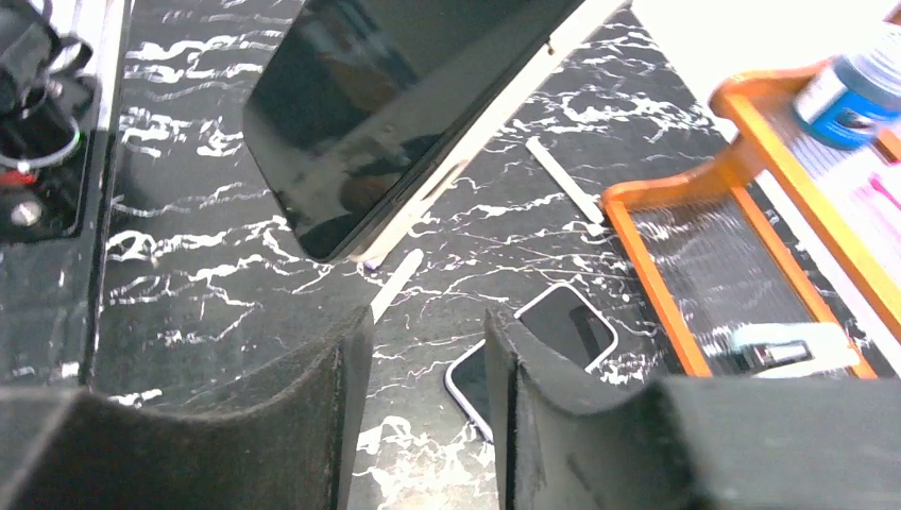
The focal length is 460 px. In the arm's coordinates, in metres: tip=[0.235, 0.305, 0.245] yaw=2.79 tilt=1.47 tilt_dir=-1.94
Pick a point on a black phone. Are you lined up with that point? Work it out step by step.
Black phone: at (386, 73)
Where the gripper would land if lowered vertically: (388, 456)
Offset right in the image ≈ -0.019 m
Offset up in the image ≈ 0.046 m
Image right, in the arm's axes = (cos(yaw), sin(yaw)) = (cos(2.79), sin(2.79)) = (-0.939, 0.344)
Image up, in the arm's axes = (-sin(yaw), cos(yaw)) = (-0.344, -0.939)
Move = offset right × image right + offset up × image up = -0.019 × (-0.939, 0.344) + 0.046 × (-0.344, -0.939) = (0.002, -0.050) m
Target = tip + move = (0.235, 0.305) + (0.002, -0.050) = (0.237, 0.255) m
Distance to move = √(0.002² + (-0.050)²) = 0.050 m
Lined up (within 0.02 m)? 0.050 ≥ 0.02, so no
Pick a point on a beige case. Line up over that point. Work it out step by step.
Beige case: at (545, 58)
Where the gripper would land if lowered vertically: (388, 456)
Offset right in the image ≈ 0.018 m
Offset up in the image ≈ 0.030 m
Image right, in the arm's axes = (cos(yaw), sin(yaw)) = (cos(2.79), sin(2.79)) = (-0.939, 0.344)
Image up, in the arm's axes = (-sin(yaw), cos(yaw)) = (-0.344, -0.939)
Move = offset right × image right + offset up × image up = 0.018 × (-0.939, 0.344) + 0.030 × (-0.344, -0.939) = (-0.027, -0.022) m
Target = tip + move = (0.235, 0.305) + (-0.027, -0.022) = (0.208, 0.283) m
Distance to move = √((-0.027)² + (-0.022)²) = 0.035 m
Lined up to begin with (within 0.02 m)? 0.035 ≥ 0.02, so no
